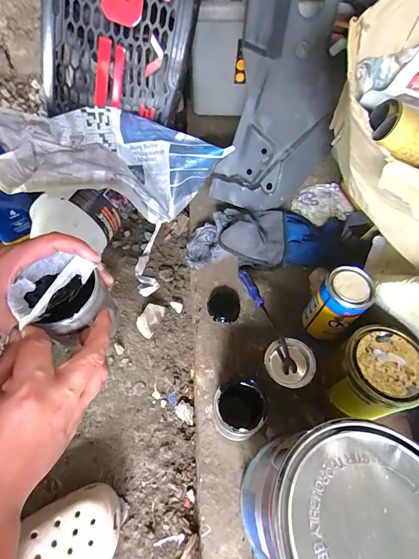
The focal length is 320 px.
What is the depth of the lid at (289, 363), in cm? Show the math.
Endpoints: (263, 363), (316, 363)
True span ≈ 7.8 cm
Apparent span = 316 - 263 = 53 px
Distance = focal length · true span / apparent span = 320 · 7.8 / 53 = 47.1 cm
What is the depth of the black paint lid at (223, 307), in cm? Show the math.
Endpoints: (223, 285), (223, 323)
True span ≈ 6.9 cm
Apparent span = 323 - 285 = 38 px
Distance = focal length · true span / apparent span = 320 · 6.9 / 38 = 58.1 cm
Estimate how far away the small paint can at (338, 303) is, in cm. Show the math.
Endpoints: (304, 329), (368, 274)
True span ≈ 13.4 cm
Apparent span = √((368 - 304)² + (329 - 274)²) = 84 px
Distance = focal length · true span / apparent span = 320 · 13.4 / 84 = 51.0 cm
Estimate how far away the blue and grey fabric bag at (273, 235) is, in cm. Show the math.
Endpoints: (219, 236), (342, 241)
True span ≈ 24.9 cm
Apparent span = √((342 - 219)² + (241 - 236)²) = 123 px
Distance = focal length · true span / apparent span = 320 · 24.9 / 123 = 64.8 cm
